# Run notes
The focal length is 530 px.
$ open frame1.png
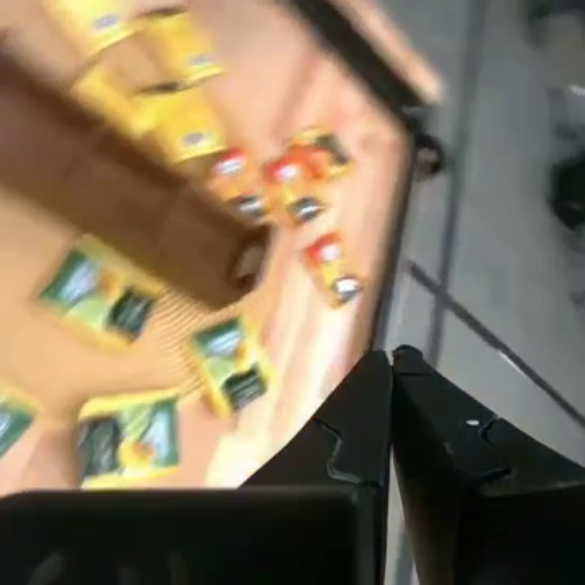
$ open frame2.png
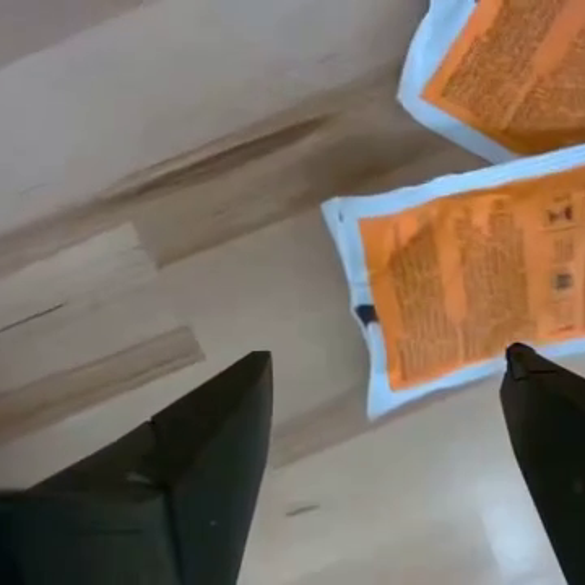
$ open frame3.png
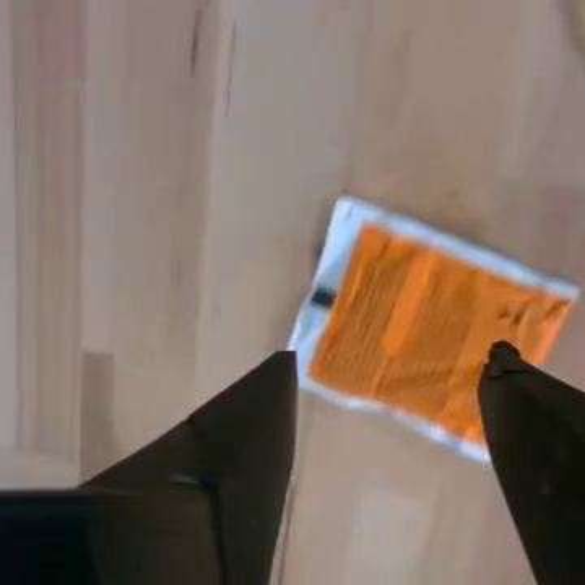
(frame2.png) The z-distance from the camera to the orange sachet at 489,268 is 5.7 inches.
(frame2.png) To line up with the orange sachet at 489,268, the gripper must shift right.
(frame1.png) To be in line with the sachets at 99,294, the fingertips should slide 7.9 inches to the left.
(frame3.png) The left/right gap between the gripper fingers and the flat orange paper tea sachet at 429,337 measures 0.6 inches to the right.
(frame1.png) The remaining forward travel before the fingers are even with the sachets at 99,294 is 11.0 inches.
